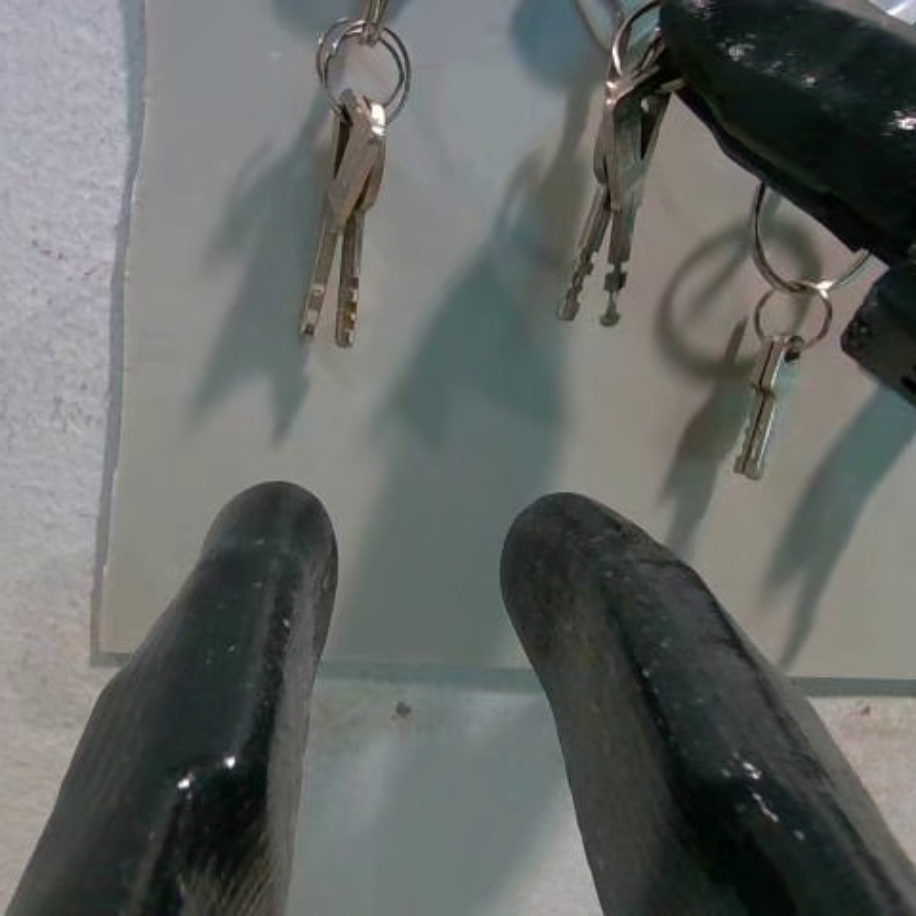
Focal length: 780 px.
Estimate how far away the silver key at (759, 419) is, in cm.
21.5
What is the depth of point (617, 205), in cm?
18.4
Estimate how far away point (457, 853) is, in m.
0.262
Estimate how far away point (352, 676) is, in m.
0.230
